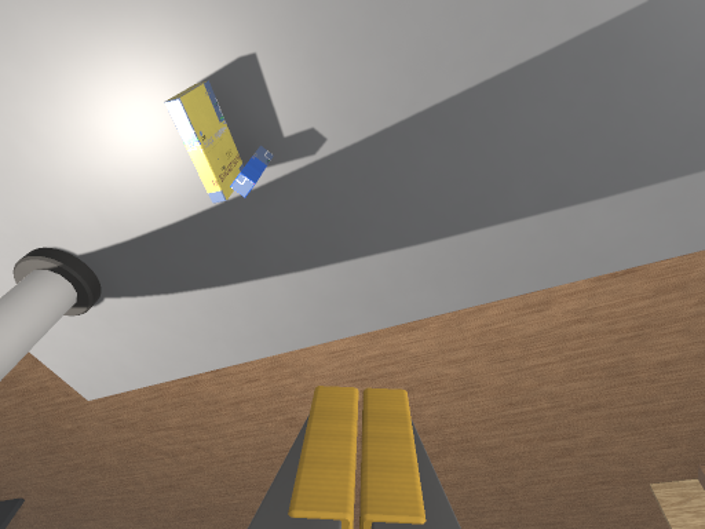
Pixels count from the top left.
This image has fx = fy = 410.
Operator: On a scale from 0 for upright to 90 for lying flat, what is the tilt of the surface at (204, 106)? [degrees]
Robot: about 0 degrees
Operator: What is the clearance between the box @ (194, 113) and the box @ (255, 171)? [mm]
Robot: about 9 mm
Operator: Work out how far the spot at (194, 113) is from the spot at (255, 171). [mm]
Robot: about 62 mm
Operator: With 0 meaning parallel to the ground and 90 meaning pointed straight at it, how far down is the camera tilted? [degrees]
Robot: about 54 degrees
